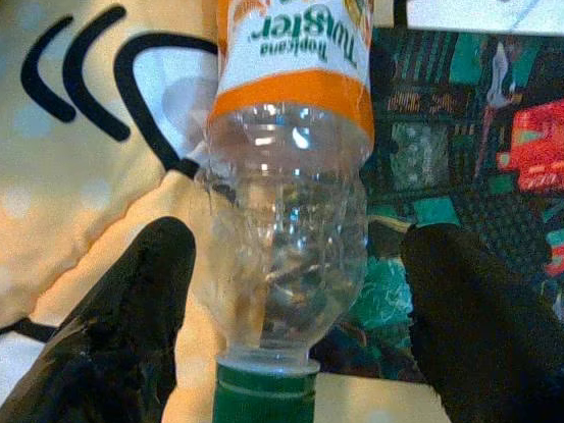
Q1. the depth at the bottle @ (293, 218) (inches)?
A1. 4.4

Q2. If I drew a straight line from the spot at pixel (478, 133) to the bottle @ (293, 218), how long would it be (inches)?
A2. 3.4

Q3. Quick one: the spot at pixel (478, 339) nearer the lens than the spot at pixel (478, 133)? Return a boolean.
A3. true

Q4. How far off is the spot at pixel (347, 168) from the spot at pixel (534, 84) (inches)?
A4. 3.6

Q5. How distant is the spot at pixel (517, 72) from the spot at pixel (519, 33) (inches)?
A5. 0.7

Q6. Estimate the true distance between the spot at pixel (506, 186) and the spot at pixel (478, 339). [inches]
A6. 3.7

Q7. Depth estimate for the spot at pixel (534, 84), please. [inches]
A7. 6.2

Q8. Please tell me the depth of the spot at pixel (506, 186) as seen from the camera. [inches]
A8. 5.8

